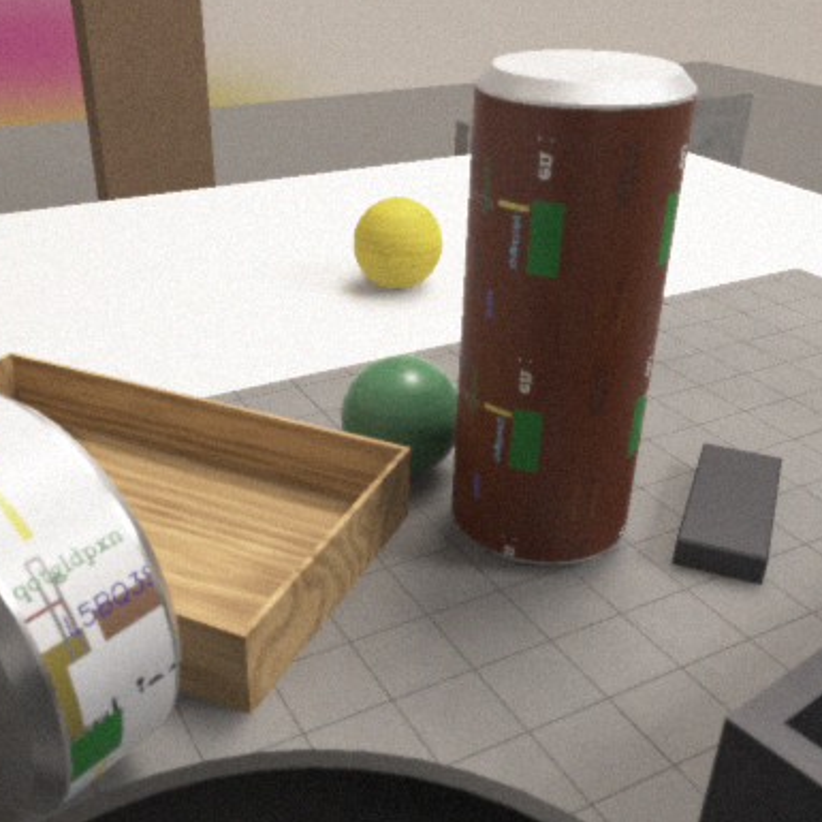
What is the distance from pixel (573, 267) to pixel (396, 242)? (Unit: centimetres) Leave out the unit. 22
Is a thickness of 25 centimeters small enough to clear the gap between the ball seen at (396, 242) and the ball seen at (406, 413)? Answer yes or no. No
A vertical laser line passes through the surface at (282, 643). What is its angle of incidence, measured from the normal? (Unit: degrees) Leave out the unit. 90
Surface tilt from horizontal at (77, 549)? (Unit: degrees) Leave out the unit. 49
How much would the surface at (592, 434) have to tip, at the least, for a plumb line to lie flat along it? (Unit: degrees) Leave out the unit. 0
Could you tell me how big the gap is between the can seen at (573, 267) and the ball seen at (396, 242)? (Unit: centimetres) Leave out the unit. 16
